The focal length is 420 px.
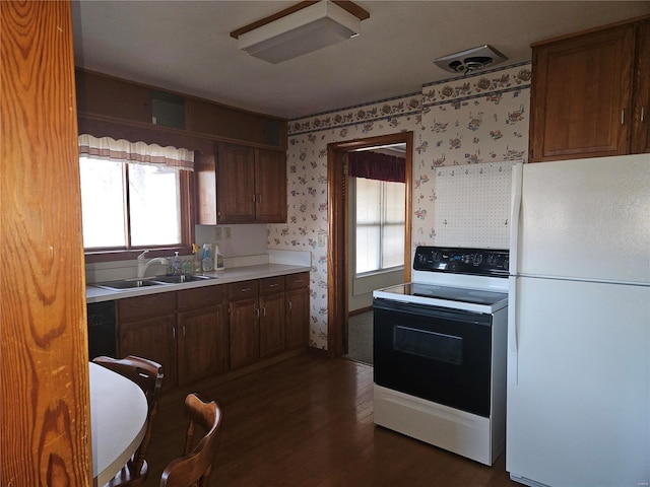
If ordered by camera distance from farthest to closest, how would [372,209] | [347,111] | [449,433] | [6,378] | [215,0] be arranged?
1. [372,209]
2. [347,111]
3. [449,433]
4. [215,0]
5. [6,378]

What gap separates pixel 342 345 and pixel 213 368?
4.37ft

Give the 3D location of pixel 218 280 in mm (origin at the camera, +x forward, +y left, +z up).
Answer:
(3361, 840, -293)

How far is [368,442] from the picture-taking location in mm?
2576

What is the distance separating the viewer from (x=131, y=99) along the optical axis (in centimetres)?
307

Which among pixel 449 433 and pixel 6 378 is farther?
pixel 449 433

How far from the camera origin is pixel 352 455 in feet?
8.04

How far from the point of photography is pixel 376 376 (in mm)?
2746

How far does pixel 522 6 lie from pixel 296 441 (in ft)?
8.68

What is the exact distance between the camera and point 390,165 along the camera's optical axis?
5.90 metres

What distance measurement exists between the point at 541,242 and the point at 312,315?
8.47 feet

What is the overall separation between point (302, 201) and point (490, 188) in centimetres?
193

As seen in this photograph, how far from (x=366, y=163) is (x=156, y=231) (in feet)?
9.20

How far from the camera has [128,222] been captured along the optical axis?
3424 mm

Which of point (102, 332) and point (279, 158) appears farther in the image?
point (279, 158)

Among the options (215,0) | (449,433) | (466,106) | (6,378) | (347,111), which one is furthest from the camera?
(347,111)

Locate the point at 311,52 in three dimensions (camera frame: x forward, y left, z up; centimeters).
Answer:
(243, 8, 110)

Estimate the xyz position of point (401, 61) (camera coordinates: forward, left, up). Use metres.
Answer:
(2.69, -0.49, 1.15)

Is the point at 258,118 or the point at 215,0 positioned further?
the point at 258,118

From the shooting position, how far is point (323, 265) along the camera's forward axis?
4.10m

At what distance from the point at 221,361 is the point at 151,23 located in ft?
8.01

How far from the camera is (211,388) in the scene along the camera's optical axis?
11.1 ft

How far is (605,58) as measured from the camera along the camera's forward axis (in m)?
2.22
